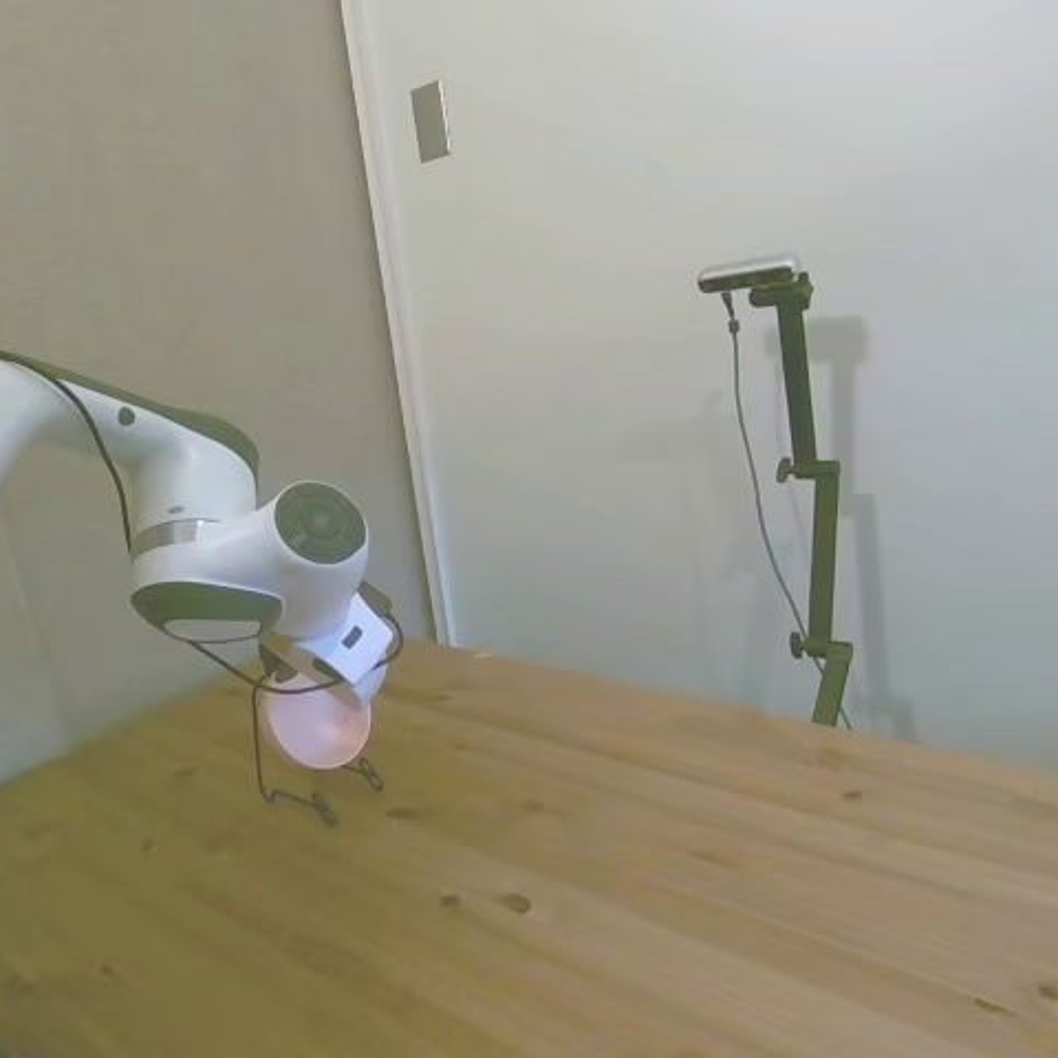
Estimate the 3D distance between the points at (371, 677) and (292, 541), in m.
0.208
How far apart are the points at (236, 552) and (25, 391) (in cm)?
17.2
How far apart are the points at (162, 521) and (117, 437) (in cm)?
6.8
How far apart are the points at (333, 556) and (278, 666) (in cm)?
28.4
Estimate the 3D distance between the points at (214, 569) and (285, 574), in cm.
5.0
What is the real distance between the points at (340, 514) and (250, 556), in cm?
7.2
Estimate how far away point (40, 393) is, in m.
0.559
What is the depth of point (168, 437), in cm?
66.1
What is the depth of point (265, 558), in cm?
62.6
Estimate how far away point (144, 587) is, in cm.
62.5
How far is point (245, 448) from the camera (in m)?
0.705
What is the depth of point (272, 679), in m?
0.910
